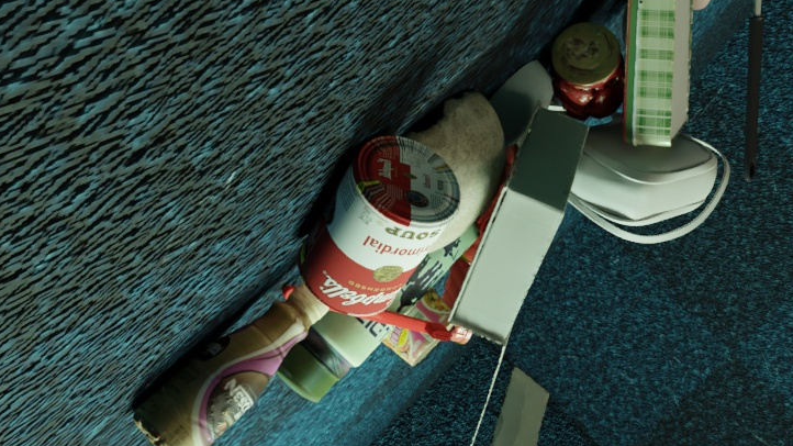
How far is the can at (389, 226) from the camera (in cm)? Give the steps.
Opposite edges: (424, 146), (330, 309)
Actual span across the view ≈ 14.4 cm
Span in the image = √((424 - 330)² + (309 - 146)²) = 188 px
Focal length ≈ 1010 px
Distance = focal length · actual span / span in the image = 1010 · 14.4 / 188 = 77.4 cm
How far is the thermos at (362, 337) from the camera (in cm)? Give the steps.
Opposite edges: (280, 366), (474, 242)
Actual span across the view ≈ 22.5 cm
Span in the image = √((474 - 280)² + (366 - 242)²) = 230 px
Distance = focal length · actual span / span in the image = 1010 · 22.5 / 230 = 98.8 cm
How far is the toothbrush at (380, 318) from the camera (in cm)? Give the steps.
Opposite edges: (282, 290), (454, 336)
Actual span across the view ≈ 16.5 cm
Span in the image = √((454 - 282)² + (336 - 290)²) = 178 px
Distance = focal length · actual span / span in the image = 1010 · 16.5 / 178 = 93.6 cm
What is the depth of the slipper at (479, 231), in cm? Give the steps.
Opposite edges: (515, 143), (447, 307)
Actual span across the view ≈ 19.5 cm
Span in the image = √((515 - 447)² + (307 - 143)²) = 178 px
Distance = focal length · actual span / span in the image = 1010 · 19.5 / 178 = 110.6 cm
